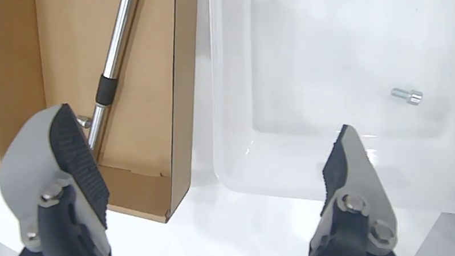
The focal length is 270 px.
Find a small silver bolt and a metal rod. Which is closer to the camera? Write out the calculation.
Small silver bolt: pixel (406, 97), depth ≈ 22.2 cm
Metal rod: pixel (117, 57), depth ≈ 29.4 cm
Compare the depths: 22.2 < 29.4
Answer: small silver bolt
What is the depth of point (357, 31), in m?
0.224
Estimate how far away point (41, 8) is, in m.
0.321
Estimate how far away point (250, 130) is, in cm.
27.3
